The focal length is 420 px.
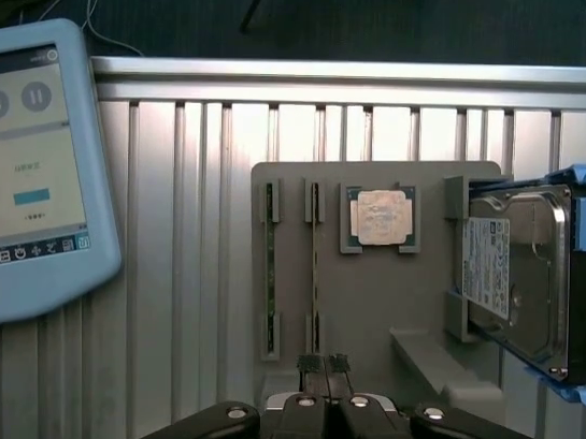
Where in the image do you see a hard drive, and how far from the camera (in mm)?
[527,282], 234 mm

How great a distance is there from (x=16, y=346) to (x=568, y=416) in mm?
484

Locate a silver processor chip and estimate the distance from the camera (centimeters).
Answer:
[383,217], 33.8 centimeters

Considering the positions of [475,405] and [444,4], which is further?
[444,4]

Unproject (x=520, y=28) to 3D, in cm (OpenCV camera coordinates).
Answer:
(62.5, -52.5, 115.5)

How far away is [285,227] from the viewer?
1.159ft

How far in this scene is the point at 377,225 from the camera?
338 millimetres

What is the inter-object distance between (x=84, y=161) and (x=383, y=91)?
249 millimetres

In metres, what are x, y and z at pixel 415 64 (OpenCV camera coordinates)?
(0.103, -0.131, 0.357)

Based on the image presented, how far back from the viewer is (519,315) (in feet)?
0.793

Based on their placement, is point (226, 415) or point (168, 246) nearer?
point (226, 415)

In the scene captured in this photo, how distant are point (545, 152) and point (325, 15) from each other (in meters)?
0.954

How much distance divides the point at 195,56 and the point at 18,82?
90.5 cm

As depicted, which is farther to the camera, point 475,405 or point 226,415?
point 475,405

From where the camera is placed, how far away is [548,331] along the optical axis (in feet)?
0.704

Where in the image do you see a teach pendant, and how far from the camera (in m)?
[15,176], 0.333 m

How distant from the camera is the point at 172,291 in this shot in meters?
0.362

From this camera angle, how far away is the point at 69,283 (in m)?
0.327

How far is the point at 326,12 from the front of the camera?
1.157 metres

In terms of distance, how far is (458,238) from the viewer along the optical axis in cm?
33.9
